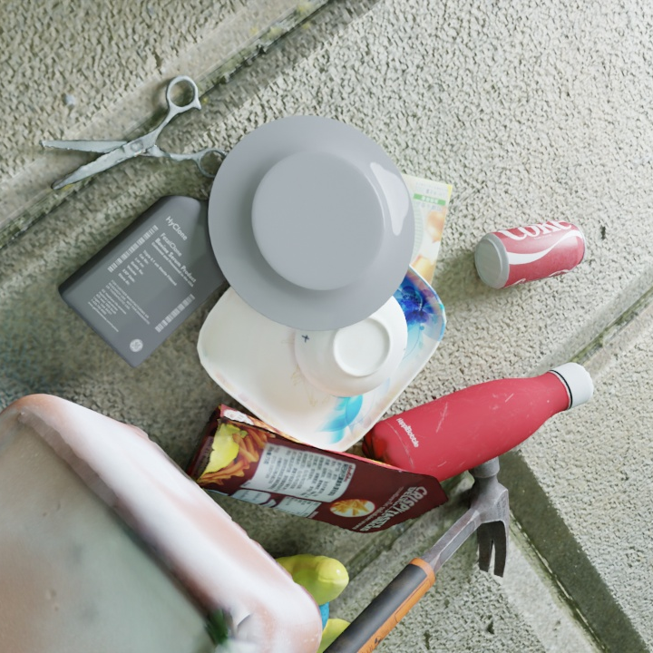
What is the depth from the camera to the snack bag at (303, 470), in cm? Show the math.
Opposite edges: (208, 420), (444, 501)
Physical size across the view ~ 21.6 cm
Size in pixels = sqrt((444 - 208)**2 + (501 - 420)**2) = 250 px
Focal length ~ 830 px
Distance from the camera = focal length * physical size / size in pixels = 830 * 21.6 / 250 = 71.7 cm
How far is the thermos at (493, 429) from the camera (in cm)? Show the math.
Opposite edges: (369, 458), (586, 370)
Physical size across the view ~ 22.6 cm
Size in pixels = sqrt((586 - 369)**2 + (458 - 370)**2) = 234 px
Distance from the camera = focal length * physical size / size in pixels = 830 * 22.6 / 234 = 80.2 cm
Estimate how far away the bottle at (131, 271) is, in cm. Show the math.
Opposite edges: (85, 322), (206, 205)
Physical size across the view ~ 13.7 cm
Size in pixels = sqrt((206 - 85)**2 + (322 - 205)**2) = 168 px
Distance from the camera = focal length * physical size / size in pixels = 830 * 13.7 / 168 = 67.7 cm
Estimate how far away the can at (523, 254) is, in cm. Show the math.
Opposite edges: (474, 265), (585, 239)
Physical size across the view ~ 10.8 cm
Size in pixels = sqrt((585 - 474)**2 + (265 - 239)**2) = 114 px
Distance from the camera = focal length * physical size / size in pixels = 830 * 10.8 / 114 = 78.6 cm
